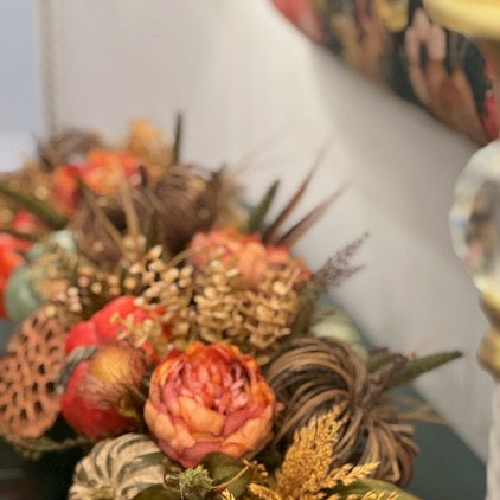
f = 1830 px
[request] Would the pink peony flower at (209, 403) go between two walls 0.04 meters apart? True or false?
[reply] false
